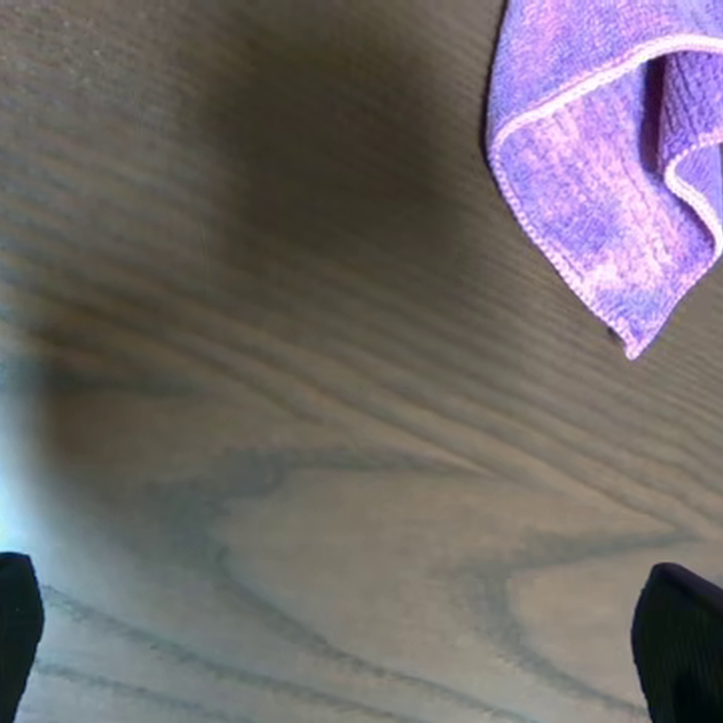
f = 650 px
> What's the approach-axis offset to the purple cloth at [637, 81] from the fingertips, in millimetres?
183 mm
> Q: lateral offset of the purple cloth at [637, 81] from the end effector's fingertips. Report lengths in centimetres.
11.0 cm to the right
